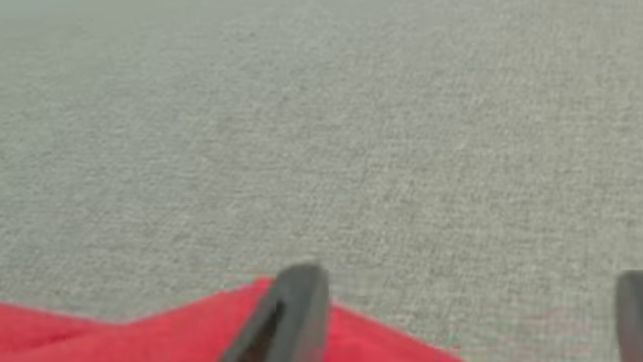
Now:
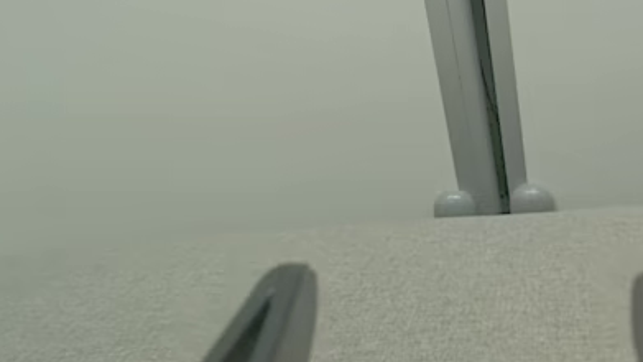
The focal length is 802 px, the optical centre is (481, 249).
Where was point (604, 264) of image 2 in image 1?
[636, 33]
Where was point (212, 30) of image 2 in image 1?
out of view
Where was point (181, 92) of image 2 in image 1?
out of view
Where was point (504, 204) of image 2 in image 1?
out of view
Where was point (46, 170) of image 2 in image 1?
out of view
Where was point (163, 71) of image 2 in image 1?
out of view
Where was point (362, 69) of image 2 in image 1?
out of view
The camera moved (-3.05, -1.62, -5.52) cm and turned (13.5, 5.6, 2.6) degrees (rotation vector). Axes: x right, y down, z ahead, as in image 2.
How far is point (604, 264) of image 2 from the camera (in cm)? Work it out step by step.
Same point in image 1: (636, 33)
Lens distortion: small
Corrected for the turn = (636, 33) rotated by (-13.5, -5.6, -2.6) degrees = (546, 224)
Disparity in x = 546 − 604 = -58 px
Pixels from centre = 546 − 481 = 65 px
Depth = (focal length × move right − pixels from centre × move ahead) / disparity = (802 × (-3.05) − 65 × (-5.52)) / (-58) = (-2446.1 − (-358.8)) / (-58) = -2087.3 / (-58) = 36.0 cm
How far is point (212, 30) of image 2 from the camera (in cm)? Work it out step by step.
Same point in image 1: out of view, so can't triangulate
Depth by eye ≈ 67.3 cm
